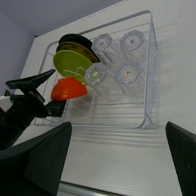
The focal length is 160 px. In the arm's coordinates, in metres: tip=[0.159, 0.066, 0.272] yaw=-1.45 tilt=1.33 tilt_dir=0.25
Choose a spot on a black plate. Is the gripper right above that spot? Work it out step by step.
Black plate: at (75, 39)
Where the gripper would land: (175, 150)
Error right in the picture ≈ -0.219 m
Error up in the picture ≈ 0.318 m
Picture right, in the arm's axes = (cos(yaw), sin(yaw)) = (cos(-1.45), sin(-1.45)) = (0.121, -0.993)
Picture up, in the arm's axes = (-sin(yaw), cos(yaw)) = (0.993, 0.121)
Move = error right × picture right + error up × picture up = -0.219 × (0.121, -0.993) + 0.318 × (0.993, 0.121) = (0.289, 0.256) m
Goal = tip + move = (0.159, 0.066) + (0.289, 0.256) = (0.448, 0.322) m
Distance to move = √(0.289² + 0.256²) = 0.386 m
Lined up (within 0.02 m)? 0.386 ≥ 0.02, so no
